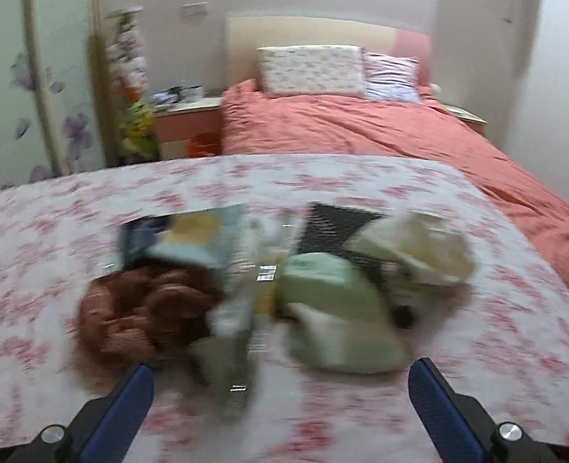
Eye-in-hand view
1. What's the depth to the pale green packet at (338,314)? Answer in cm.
I'd estimate 20.5 centimetres.
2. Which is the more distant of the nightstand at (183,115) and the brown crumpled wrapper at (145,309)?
The nightstand is farther.
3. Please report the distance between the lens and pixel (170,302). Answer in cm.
Around 17.6 centimetres.
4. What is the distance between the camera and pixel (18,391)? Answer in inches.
About 5.8 inches from the camera.
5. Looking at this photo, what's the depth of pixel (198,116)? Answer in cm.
Pixel (198,116) sits about 190.3 centimetres away.
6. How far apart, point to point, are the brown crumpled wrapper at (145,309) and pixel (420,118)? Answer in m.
1.945 metres or so.
